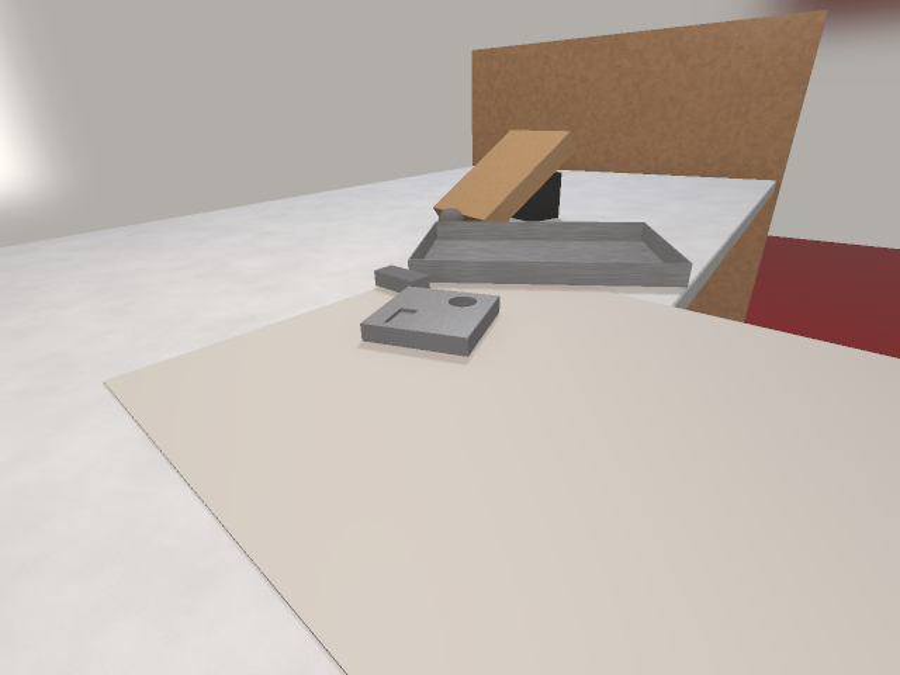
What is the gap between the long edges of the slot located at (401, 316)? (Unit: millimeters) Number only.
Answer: 17
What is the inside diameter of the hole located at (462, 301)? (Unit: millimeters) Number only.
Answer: 26
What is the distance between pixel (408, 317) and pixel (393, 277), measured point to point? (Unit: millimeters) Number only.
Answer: 103
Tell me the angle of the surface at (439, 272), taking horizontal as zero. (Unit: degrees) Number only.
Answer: 90
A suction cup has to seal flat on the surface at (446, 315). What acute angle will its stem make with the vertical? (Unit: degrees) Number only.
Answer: 0
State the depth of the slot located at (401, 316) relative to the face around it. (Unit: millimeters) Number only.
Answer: 3
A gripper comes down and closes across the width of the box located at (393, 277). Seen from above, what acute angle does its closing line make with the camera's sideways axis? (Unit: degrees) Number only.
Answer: 48
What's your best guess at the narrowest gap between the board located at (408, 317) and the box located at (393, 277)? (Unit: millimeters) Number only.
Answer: 12
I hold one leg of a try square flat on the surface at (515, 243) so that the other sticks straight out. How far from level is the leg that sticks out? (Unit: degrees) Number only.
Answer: 89
